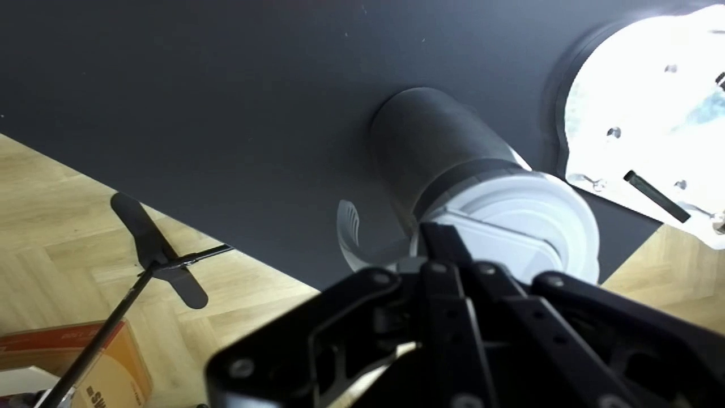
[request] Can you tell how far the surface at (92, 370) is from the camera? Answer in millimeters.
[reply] 1176
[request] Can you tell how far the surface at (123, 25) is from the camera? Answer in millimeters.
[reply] 351
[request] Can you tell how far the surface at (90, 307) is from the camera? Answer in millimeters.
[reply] 1341
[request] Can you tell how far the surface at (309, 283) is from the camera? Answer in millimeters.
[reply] 471
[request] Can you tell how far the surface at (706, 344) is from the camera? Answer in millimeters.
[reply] 95
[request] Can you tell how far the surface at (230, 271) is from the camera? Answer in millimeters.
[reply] 1323
